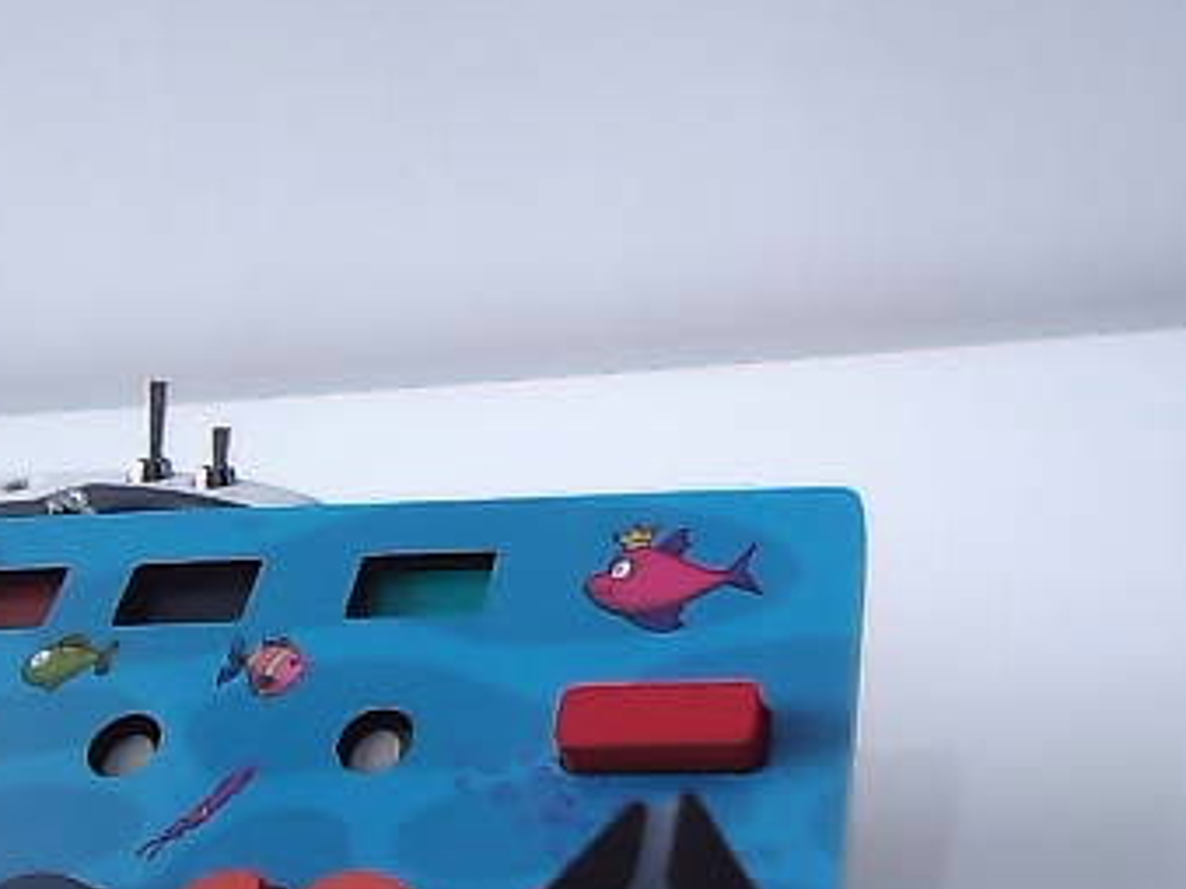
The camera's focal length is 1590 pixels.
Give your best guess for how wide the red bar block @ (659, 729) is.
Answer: 14 millimeters
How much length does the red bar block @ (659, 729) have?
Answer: 33 millimeters
